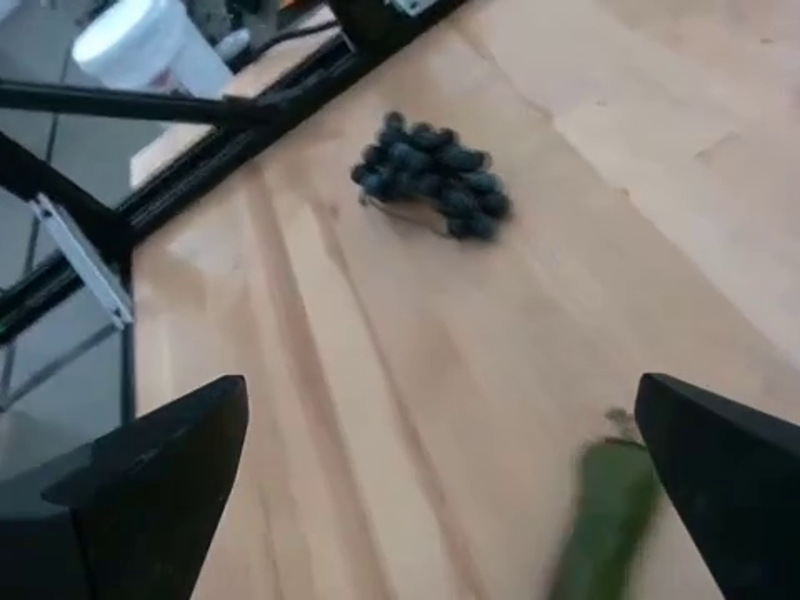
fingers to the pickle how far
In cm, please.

17.0

